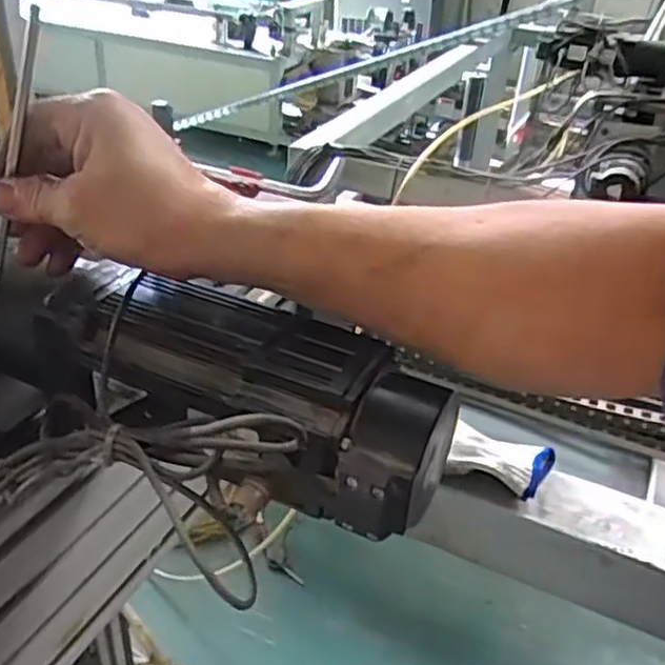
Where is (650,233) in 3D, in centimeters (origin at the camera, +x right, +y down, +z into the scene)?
(13.4, -4.2, 30.9)

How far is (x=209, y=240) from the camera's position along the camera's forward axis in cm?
33.9

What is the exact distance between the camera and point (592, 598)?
25.77 inches

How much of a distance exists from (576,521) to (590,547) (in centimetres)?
2.7

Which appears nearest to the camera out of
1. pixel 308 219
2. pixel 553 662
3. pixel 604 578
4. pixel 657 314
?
pixel 657 314

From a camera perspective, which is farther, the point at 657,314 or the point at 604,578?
the point at 604,578

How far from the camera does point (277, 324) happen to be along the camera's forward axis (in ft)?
1.205

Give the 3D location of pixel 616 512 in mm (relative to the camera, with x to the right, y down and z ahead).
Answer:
(259, 165, 667)

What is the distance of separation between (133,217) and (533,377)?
202mm

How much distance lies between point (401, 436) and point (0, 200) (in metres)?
0.227

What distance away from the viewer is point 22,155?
0.353m

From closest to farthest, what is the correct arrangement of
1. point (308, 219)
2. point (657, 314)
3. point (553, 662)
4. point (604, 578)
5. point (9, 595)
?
point (657, 314) < point (308, 219) < point (9, 595) < point (604, 578) < point (553, 662)

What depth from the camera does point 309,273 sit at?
34.3 cm

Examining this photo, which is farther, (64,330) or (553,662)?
(553,662)

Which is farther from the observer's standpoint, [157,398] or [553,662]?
[553,662]

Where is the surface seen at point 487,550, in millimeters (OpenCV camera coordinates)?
(146, 206, 686)

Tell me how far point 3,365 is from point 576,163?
1.318m

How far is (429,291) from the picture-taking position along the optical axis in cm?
33.5

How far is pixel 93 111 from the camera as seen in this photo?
339mm

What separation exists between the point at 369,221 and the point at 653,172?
1.274m

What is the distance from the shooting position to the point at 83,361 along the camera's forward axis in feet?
1.210

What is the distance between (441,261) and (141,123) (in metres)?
0.156

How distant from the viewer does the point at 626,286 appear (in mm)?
312
